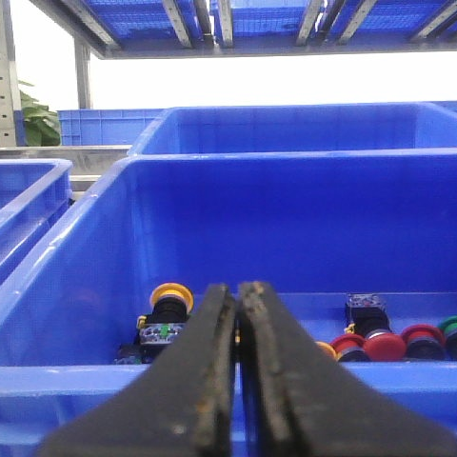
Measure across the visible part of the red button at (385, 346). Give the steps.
True size ~ 3.6 cm
Edges: (363, 346), (406, 346)
Size in pixels = 406 - 363 = 43 px
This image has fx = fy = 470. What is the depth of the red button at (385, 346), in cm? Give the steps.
Depth = focal length * true size / size in pixels = 470 * 3.6 / 43 = 39.3 cm
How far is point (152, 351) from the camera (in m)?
0.358
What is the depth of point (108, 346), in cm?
37.5
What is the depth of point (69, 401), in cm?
17.7
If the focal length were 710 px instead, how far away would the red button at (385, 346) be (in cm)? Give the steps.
Depth = focal length * true size / size in pixels = 710 * 3.6 / 43 = 59.4 cm
